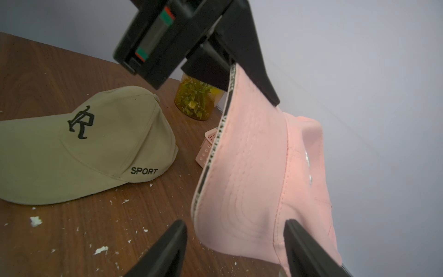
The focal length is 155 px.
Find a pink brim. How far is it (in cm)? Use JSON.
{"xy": [253, 168], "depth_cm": 10.4}
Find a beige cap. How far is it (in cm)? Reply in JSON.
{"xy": [91, 143], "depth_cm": 25.1}
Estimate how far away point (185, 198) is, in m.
0.348
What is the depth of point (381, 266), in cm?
42.4
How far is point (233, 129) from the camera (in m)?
0.087
